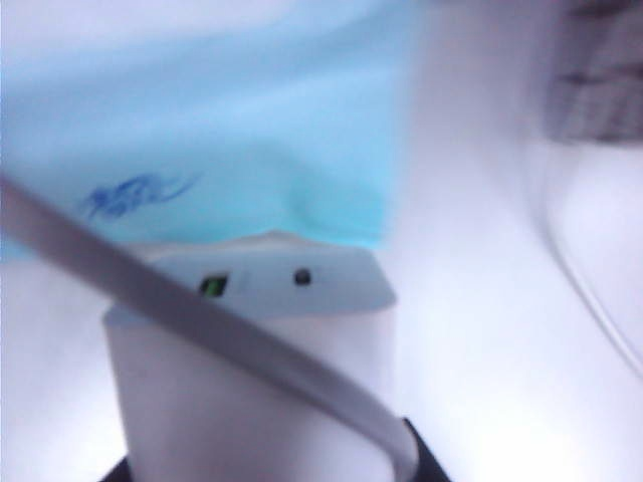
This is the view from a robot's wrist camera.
How far from the camera would you say the spot at pixel [132, 260] is? Round it.
The camera is 15 cm from the spot at pixel [132, 260].
Report the depth value at the spot at pixel [475, 119]. Round it.
Maybe 15 cm.
Compute the depth of the spot at pixel [188, 241] in camera coordinates. Round it.
The depth is 15 cm.
